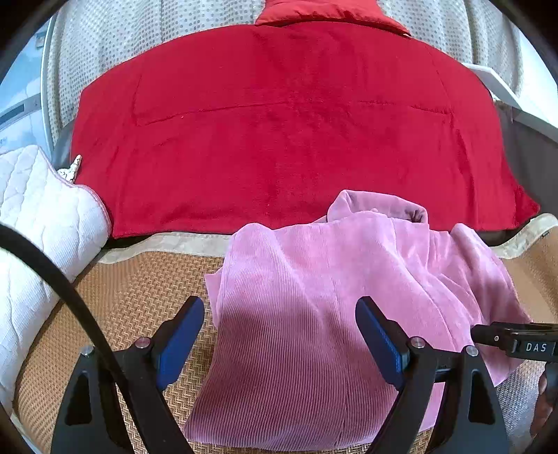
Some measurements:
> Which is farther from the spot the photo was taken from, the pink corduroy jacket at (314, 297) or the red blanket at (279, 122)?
The red blanket.
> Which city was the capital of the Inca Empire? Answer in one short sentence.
Cusco was the capital of the Inca Empire.
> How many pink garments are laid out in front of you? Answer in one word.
One
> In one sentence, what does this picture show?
It shows a pink garment lying on a woven-textured surface in front of a large red padded fabric, with dark gripper fingers in the foreground.
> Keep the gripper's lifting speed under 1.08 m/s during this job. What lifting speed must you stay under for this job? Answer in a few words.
1.08 m/s
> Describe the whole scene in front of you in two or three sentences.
A pink garment is spread out on a tan, woven-textured surface, with your dark gripper fingers reaching in from the bottom. Behind it is a large red padded piece of fabric, with a pale textured curtain further back. A white quilted item sits at the left edge.
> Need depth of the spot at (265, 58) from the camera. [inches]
Approximately 14.0 inches.
